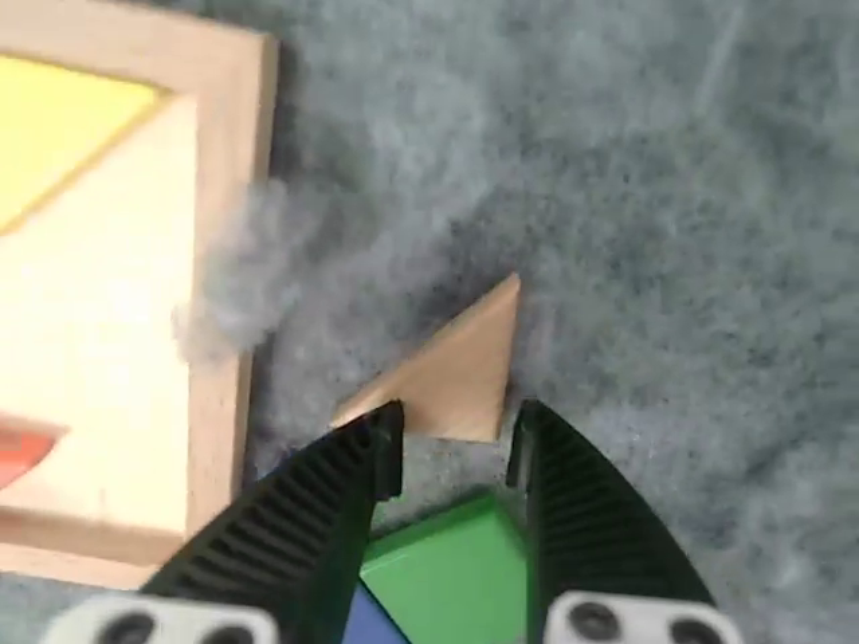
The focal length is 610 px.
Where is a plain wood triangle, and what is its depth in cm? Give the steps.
Position in the image: (463, 369)
Edges: (421, 347), (494, 442)
Size in pixels = √((494 − 421)² + (442 − 347)²) = 120 px
Physical size ≈ 2.4 cm
Depth = focal length × physical size ÷ size in pixels = 610 × 2.4 ÷ 120 = 12.2 cm
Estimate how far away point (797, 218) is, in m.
0.107
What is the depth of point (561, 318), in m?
0.117
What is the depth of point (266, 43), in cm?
9.1
